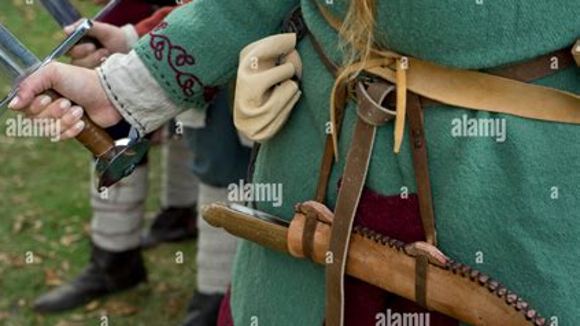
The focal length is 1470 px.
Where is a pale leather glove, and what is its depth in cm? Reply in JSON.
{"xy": [266, 86], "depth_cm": 183.2}
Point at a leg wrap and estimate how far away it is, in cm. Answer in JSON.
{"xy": [213, 248], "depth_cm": 301.5}
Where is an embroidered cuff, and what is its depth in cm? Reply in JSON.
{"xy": [136, 92], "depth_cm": 191.4}
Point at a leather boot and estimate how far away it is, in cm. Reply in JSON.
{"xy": [96, 280], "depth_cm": 336.2}
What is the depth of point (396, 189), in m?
1.78
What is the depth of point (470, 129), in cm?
171.7
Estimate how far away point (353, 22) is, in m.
1.74
